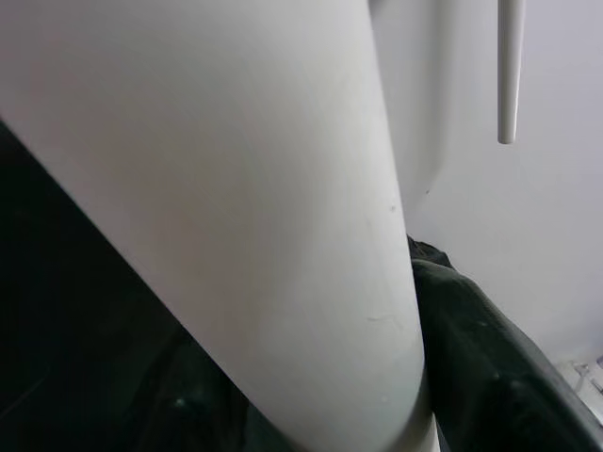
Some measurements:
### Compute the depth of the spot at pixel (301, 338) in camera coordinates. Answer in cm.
5.6 cm

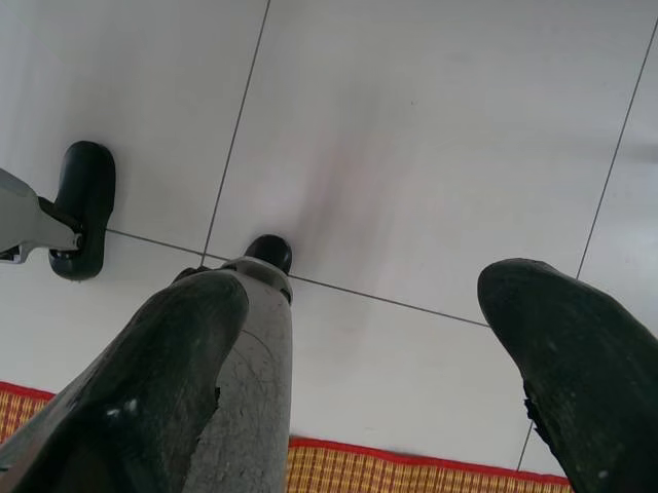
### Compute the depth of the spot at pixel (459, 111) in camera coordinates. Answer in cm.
57.5 cm

